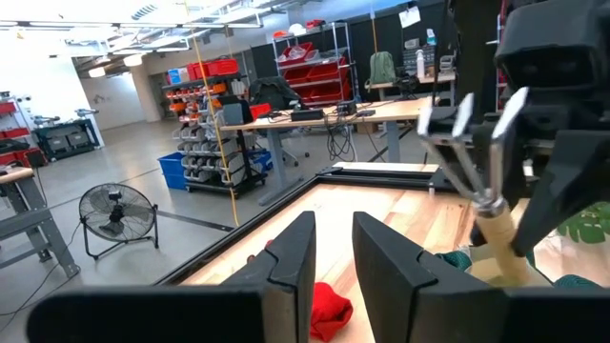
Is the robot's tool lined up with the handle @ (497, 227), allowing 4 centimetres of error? no
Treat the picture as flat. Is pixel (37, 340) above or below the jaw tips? below
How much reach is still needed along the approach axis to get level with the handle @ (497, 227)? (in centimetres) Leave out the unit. 5.0
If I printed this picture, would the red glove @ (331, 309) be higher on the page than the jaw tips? no
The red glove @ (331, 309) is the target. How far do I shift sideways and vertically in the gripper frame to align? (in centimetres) right by 1.7 and down by 22.2
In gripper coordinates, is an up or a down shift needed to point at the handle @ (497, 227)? down
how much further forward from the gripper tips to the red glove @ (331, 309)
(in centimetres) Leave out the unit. 19.4
